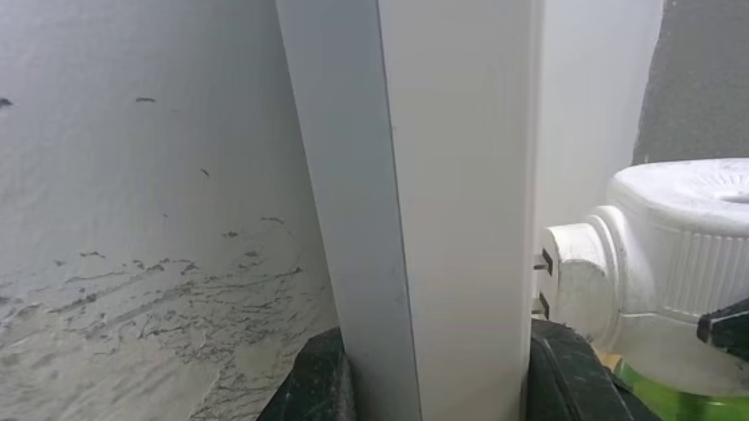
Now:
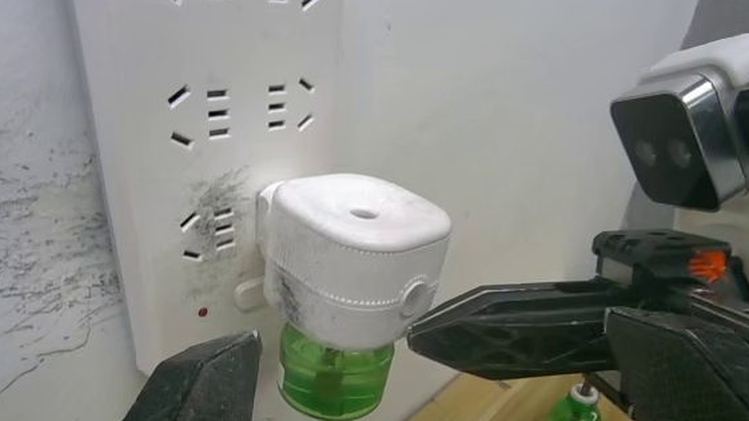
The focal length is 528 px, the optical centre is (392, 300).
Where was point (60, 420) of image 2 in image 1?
out of view
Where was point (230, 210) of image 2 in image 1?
hidden
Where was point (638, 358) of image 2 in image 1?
on the gripper
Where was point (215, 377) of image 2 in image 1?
on the gripper
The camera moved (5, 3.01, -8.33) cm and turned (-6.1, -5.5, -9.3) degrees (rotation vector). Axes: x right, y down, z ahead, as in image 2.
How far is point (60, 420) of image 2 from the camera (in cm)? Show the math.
Same point in image 1: out of view, so can't triangulate
Depth by eye ≈ 19.8 cm
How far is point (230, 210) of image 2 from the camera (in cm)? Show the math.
Same point in image 1: hidden, so can't triangulate
Depth by eye ≈ 18.5 cm
